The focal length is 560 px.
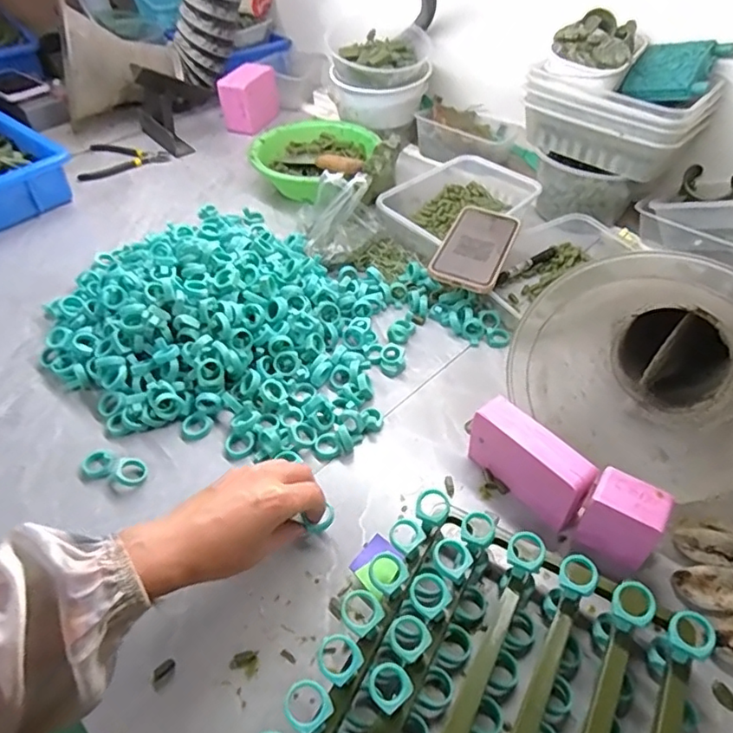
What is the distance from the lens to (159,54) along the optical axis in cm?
104.8

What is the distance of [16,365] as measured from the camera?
0.639 metres

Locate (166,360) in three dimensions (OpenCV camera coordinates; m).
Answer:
(-0.208, -0.006, 0.582)

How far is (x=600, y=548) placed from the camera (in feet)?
1.519

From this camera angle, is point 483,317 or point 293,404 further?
point 483,317

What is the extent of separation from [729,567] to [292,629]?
1.158ft

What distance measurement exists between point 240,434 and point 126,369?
5.77 inches

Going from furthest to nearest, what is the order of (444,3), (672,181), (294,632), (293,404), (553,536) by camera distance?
1. (444,3)
2. (672,181)
3. (293,404)
4. (553,536)
5. (294,632)

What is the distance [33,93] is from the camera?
107.7cm

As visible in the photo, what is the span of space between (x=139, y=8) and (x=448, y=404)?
141.8 cm

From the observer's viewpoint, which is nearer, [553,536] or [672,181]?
[553,536]

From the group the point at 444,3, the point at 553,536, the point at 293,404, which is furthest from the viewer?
the point at 444,3

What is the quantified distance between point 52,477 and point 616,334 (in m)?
0.553

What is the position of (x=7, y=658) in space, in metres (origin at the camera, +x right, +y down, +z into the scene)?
(-0.195, 0.158, 0.303)

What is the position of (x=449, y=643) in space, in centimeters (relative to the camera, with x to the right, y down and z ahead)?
(6.2, 20.9, 42.2)

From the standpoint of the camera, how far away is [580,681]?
401 mm

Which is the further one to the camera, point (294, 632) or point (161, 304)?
point (161, 304)

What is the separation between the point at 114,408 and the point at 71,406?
0.057 m

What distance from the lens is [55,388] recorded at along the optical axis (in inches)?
24.19

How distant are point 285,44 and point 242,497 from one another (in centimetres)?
113.6

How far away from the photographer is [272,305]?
61.5cm

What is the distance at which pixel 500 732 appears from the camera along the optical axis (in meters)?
0.376

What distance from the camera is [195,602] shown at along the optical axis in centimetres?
44.5
